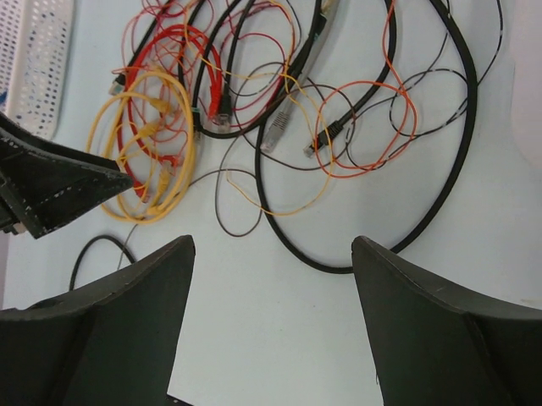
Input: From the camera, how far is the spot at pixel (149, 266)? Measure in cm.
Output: 10
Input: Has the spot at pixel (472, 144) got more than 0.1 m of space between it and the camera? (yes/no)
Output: yes
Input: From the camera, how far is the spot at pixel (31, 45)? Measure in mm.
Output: 527
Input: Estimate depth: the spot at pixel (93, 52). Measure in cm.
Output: 55
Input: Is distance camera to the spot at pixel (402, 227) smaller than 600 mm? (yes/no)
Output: yes
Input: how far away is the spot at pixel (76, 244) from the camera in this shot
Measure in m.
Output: 0.53
